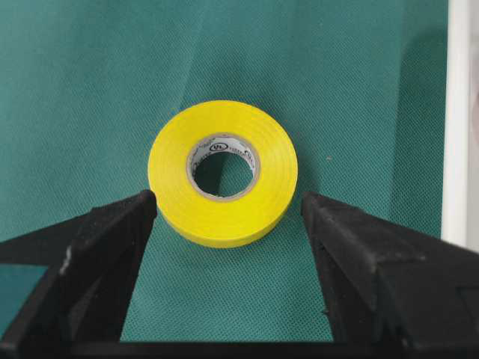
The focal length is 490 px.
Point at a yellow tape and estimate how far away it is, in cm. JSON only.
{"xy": [215, 126], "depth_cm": 24.9}
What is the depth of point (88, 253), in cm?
10.0
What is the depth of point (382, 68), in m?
0.28
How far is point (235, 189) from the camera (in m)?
0.26
